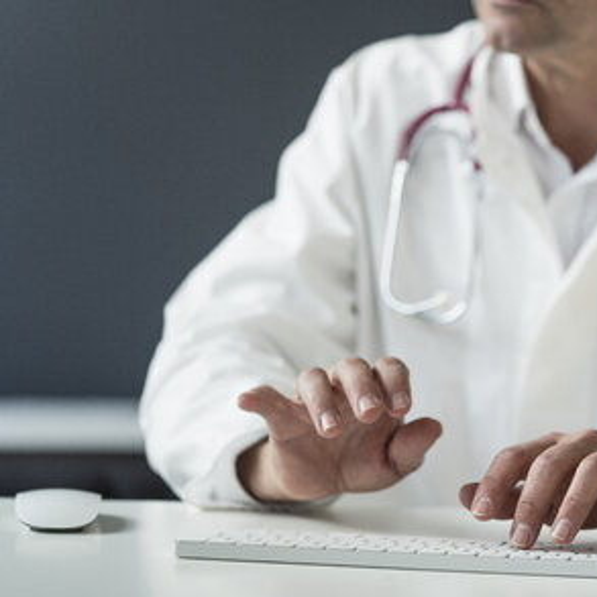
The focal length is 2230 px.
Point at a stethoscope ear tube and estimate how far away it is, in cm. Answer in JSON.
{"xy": [418, 308], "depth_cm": 187.7}
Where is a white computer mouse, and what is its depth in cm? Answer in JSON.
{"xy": [58, 508], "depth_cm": 147.4}
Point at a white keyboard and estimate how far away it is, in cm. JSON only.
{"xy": [404, 555], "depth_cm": 136.6}
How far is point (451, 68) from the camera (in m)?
1.993
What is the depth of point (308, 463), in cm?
154.3
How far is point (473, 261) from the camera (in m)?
1.900
